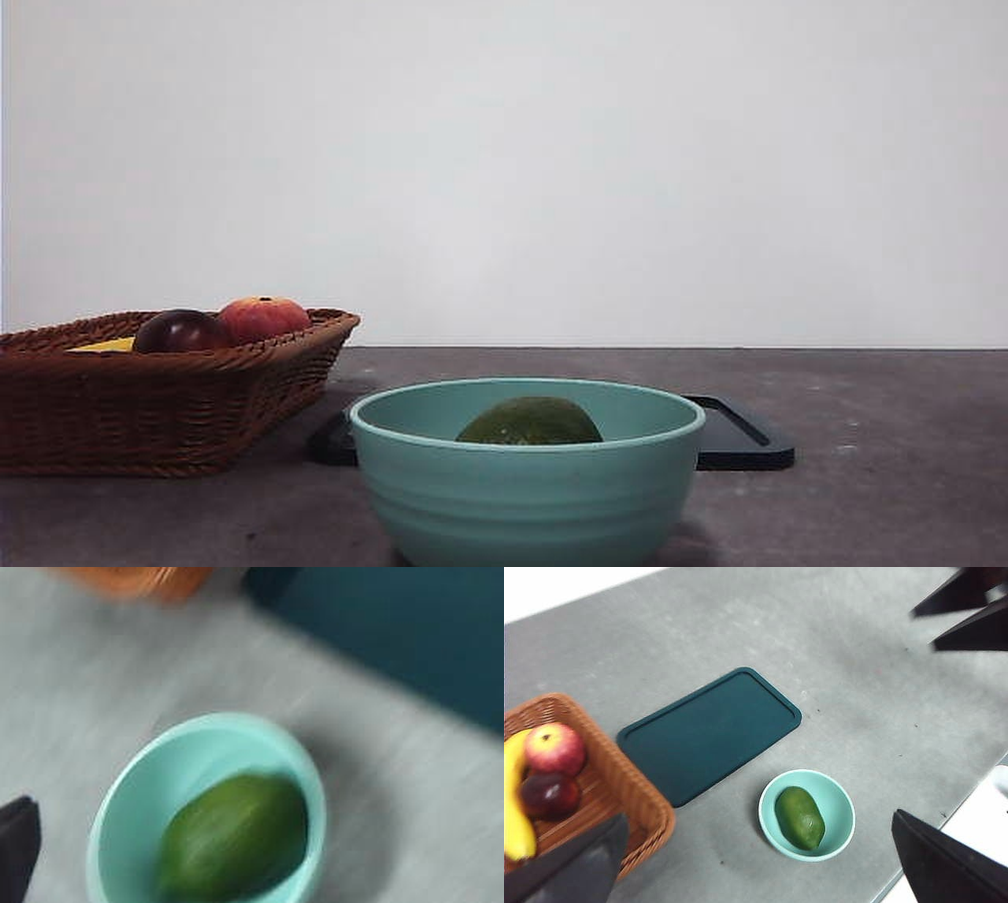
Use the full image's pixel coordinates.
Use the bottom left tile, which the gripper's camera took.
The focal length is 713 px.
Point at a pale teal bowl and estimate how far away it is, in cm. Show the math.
Position in the image: (136, 841)
Opposite edges: (89, 841), (322, 841)
Size in the image = 322 - 89 = 233 px
True size ≈ 11.5 cm
Distance from the camera = focal length * true size / size in the image = 713 * 11.5 / 233 = 35.2 cm
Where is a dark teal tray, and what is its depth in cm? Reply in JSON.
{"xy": [503, 604], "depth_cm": 42.1}
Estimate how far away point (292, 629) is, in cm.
45.8
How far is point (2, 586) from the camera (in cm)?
57.1
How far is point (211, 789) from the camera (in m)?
0.366
